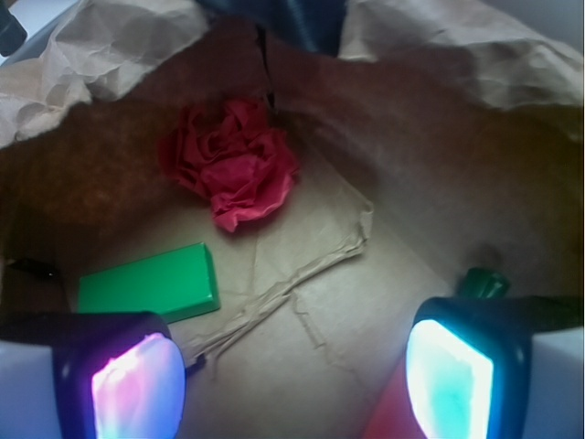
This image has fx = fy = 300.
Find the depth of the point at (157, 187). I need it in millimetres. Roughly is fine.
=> 161 millimetres.
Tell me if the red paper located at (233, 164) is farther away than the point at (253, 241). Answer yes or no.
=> No.
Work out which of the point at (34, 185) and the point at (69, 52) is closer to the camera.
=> The point at (69, 52).
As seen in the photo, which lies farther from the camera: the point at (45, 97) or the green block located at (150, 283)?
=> The green block located at (150, 283).
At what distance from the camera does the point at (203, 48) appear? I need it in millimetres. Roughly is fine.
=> 113 millimetres.
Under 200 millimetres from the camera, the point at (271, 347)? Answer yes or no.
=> Yes.
